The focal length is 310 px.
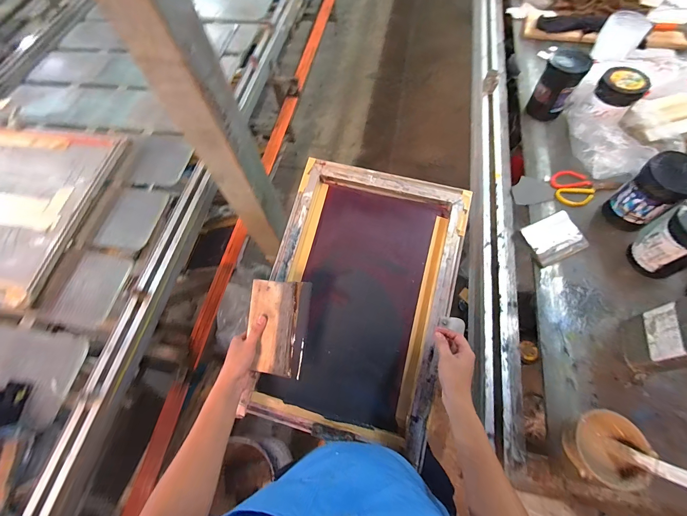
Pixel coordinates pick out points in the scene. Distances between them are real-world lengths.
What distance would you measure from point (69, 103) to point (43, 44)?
20.16 inches

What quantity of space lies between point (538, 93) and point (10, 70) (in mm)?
1946

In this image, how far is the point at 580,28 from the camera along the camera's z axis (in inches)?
42.08

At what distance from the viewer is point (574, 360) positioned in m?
0.65

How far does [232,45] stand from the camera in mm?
1257

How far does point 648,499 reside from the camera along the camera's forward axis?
22.55 inches

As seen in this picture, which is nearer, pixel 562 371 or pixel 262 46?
pixel 562 371

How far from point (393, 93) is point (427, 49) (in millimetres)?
532

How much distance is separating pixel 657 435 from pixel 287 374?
71.2 cm

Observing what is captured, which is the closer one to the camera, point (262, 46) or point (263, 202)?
point (263, 202)

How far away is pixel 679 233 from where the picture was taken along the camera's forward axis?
61.4 centimetres

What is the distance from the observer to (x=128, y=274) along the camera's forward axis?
0.82m

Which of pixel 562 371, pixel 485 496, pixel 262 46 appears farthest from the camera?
pixel 262 46

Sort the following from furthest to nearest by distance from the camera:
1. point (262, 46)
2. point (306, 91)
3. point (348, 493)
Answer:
point (306, 91), point (262, 46), point (348, 493)

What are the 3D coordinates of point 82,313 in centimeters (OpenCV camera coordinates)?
(-63.5, 13.6, 75.5)

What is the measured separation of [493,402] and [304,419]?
37.3cm

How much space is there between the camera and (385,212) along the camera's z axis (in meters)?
0.71

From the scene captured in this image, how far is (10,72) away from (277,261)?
146.5cm

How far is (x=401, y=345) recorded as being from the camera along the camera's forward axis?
66.2 centimetres

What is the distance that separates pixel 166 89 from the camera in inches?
22.77

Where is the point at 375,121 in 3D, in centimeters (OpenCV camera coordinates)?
(21.7, -92.0, 209.0)

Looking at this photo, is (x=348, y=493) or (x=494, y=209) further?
(x=494, y=209)

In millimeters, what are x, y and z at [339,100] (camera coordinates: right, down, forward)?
(-27, -1088, 2149)
